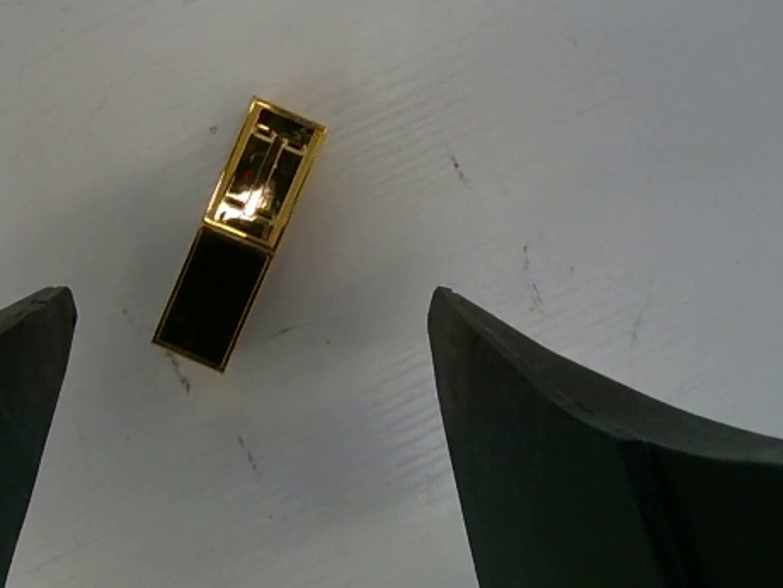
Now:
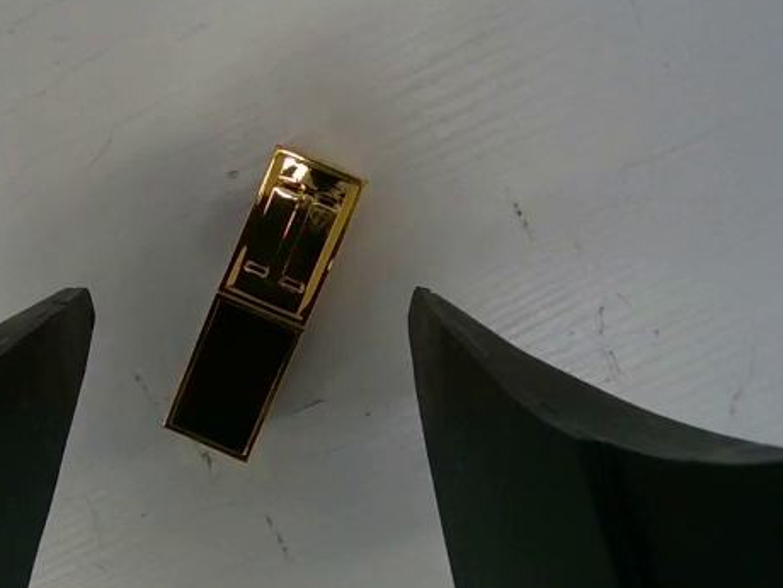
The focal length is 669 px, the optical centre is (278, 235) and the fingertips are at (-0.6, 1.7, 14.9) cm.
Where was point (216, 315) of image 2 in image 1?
[200, 242]
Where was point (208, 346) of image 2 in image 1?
[192, 269]
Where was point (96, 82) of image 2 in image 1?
[95, 48]
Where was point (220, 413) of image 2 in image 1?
[201, 329]
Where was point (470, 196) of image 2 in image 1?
[415, 148]
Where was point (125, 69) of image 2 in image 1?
[121, 37]
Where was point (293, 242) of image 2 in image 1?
[266, 180]
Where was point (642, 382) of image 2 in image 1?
[560, 311]
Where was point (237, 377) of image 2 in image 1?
[217, 296]
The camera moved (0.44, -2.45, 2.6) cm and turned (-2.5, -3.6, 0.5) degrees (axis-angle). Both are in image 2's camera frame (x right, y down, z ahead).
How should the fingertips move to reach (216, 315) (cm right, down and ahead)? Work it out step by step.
Same point in image 1: (200, 242)
Lens distortion: small
Corrected for the turn = (200, 242) rotated by (2.5, 3.6, -0.5) degrees = (242, 213)
Parallax in y = 213 - 315 = -102 px
Pixels from centre = 213 - 235 = -22 px
Depth = (focal length * move down - pixels from centre * move ahead) / parallax = (669 * (-2.45) - (-22) * 2.6) / (-102) = (-1639.05 - (-57.2)) / (-102) = -1581.85 / (-102) = 15.5 cm
Right of the camera = (x - centre x) * depth / focal length = (216 - 278) * 15.5 / 669 = -1.4 cm
Down from the camera = (y - centre y) * depth / focal length = (315 - 235) * 15.5 / 669 = 1.9 cm
From the fingertips = (right, down, depth) - fingertips = (-1.4, 1.9, 15.5) - (-0.6, 1.7, 14.9) = (-0.8, 0.2, 0.6) cm
Would closing now pinch that exact spot? yes
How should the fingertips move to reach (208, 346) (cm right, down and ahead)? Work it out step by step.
Same point in image 1: (192, 269)
Lens distortion: small
Corrected for the turn = (192, 269) rotated by (2.5, 3.6, -0.5) degrees = (235, 240)
Parallax in y = 240 - 346 = -106 px
Pixels from centre = 240 - 235 = 5 px
Depth = (focal length * move down - pixels from centre * move ahead) / parallax = (669 * (-2.45) - 5 * 2.6) / (-106) = (-1639.05 - 13) / (-106) = -1652.05 / (-106) = 15.6 cm
Right of the camera = (x - centre x) * depth / focal length = (208 - 278) * 15.6 / 669 = -1.6 cm
Down from the camera = (y - centre y) * depth / focal length = (346 - 235) * 15.6 / 669 = 2.6 cm
From the fingertips = (right, down, depth) - fingertips = (-1.6, 2.6, 15.6) - (-0.6, 1.7, 14.9) = (-1.0, 0.9, 0.7) cm
Would closing now pinch that exact spot? maybe
